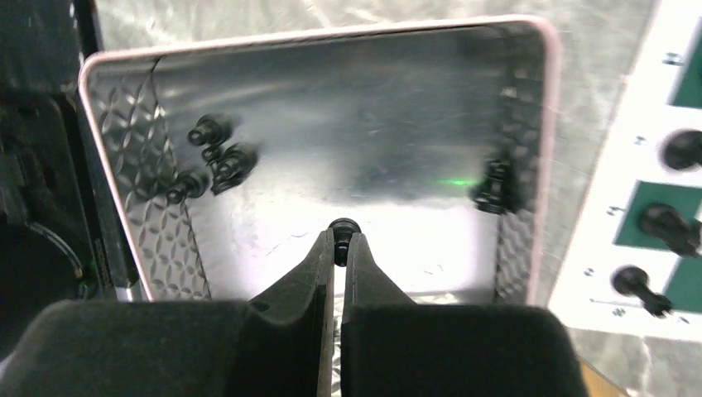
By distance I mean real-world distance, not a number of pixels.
Q1. Please compute the straight-line distance between the point at <428, 169> and the point at <670, 147>. No need to be exact.
A1. 12 centimetres

Q2. Identify the one closer to the camera: the point at <98, 156> or the point at <154, 348>.
A2. The point at <154, 348>

Q3. The point at <154, 348> to the point at <217, 150>, how far? No need to be exact.
A3. 17 centimetres

